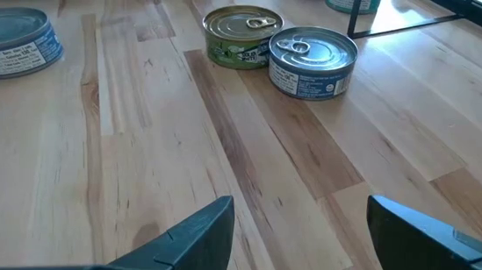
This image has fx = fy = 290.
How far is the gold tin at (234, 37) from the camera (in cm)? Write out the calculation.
True size ≈ 6.8 cm
Edges: (205, 37), (270, 37)
Apparent size = 270 - 205 = 65 px
Depth = focal length · true size / apparent size = 290 · 6.8 / 65 = 30.3 cm
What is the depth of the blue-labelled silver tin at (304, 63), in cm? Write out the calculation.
True size ≈ 8.0 cm
Edges: (269, 63), (355, 63)
Apparent size = 355 - 269 = 86 px
Depth = focal length · true size / apparent size = 290 · 8.0 / 86 = 27.0 cm
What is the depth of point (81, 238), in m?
0.172
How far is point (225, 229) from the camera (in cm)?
9.1
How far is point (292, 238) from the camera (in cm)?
17.9
